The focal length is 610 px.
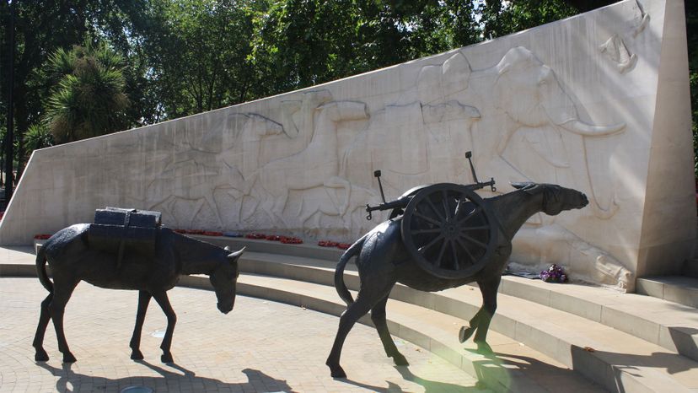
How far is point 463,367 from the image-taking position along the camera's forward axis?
6645 millimetres

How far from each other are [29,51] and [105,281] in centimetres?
2955

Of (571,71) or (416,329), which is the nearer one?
(416,329)

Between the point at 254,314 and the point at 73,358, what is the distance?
323 cm

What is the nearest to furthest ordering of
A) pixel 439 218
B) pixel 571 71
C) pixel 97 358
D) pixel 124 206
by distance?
1. pixel 439 218
2. pixel 97 358
3. pixel 571 71
4. pixel 124 206

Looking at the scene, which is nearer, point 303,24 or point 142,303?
point 142,303

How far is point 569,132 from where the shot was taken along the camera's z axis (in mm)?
9203

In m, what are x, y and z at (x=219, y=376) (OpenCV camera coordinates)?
(-1.41, 1.96, 6.65)

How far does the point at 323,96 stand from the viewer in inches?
539

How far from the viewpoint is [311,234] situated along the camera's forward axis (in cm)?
1403

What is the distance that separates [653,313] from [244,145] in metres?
10.7

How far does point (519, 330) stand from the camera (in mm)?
7148

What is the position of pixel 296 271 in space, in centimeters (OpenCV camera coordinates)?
(-104, 147, 1198)

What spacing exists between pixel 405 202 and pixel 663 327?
2912mm

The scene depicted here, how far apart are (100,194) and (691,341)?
1567 cm

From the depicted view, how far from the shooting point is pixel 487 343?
6.84 meters

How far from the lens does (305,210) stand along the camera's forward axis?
46.5ft

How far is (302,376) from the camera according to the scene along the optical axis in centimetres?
663

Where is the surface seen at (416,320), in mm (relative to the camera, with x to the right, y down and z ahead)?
(915, 1686, 8320)

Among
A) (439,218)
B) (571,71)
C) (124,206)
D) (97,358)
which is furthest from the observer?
(124,206)

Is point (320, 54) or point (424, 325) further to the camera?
point (320, 54)

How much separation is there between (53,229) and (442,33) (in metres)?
15.0

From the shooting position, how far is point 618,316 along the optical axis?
6961 mm
